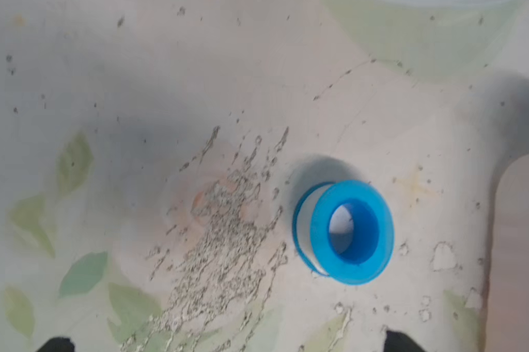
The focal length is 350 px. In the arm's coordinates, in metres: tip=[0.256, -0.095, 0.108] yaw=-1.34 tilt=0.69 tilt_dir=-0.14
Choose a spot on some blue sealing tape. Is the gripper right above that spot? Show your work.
Blue sealing tape: at (358, 261)
Where the gripper would land: (174, 273)
Gap right in the picture ≈ 0.100 m
Gap up in the picture ≈ 0.003 m
Picture right, in the arm's axes = (cos(yaw), sin(yaw)) = (cos(-1.34), sin(-1.34)) = (0.229, -0.973)
Picture up, in the arm's axes = (-sin(yaw), cos(yaw)) = (0.973, 0.229)
Move = gap right × picture right + gap up × picture up = 0.100 × (0.229, -0.973) + 0.003 × (0.973, 0.229) = (0.026, -0.097) m
New position = tip + move = (0.256, -0.095) + (0.026, -0.097) = (0.282, -0.192) m
Distance to move = √(0.026² + (-0.097)²) = 0.100 m
Lined up (within 0.02 m)? 0.100 ≥ 0.02, so no
